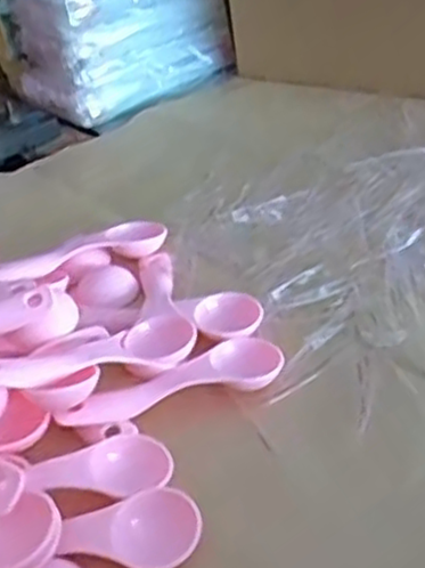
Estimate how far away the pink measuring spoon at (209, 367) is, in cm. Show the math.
Edges: (54, 415), (284, 361)
Physical size across the view ≈ 11.6 cm
Apparent size = √((284 − 54)² + (415 − 361)²) = 236 px
Focal length ≈ 820 px
Depth = focal length × physical size ÷ apparent size = 820 × 11.6 ÷ 236 = 40.3 cm
